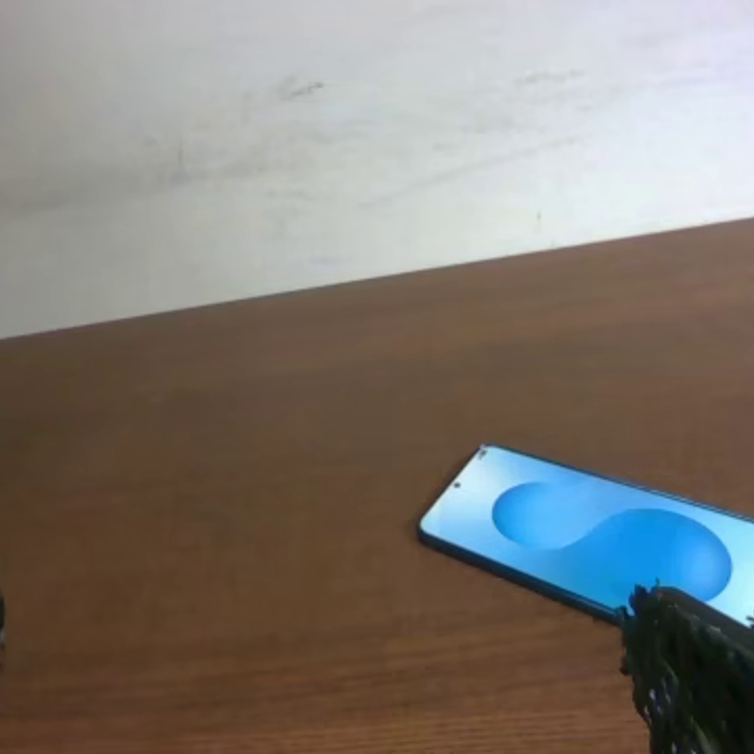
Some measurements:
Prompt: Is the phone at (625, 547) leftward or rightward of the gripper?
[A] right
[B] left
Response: A

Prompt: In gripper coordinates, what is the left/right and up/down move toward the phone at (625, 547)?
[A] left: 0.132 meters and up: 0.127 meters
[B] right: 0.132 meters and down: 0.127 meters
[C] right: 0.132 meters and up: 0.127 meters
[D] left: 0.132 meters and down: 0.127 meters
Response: B

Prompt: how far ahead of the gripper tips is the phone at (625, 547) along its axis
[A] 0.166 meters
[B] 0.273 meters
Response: A

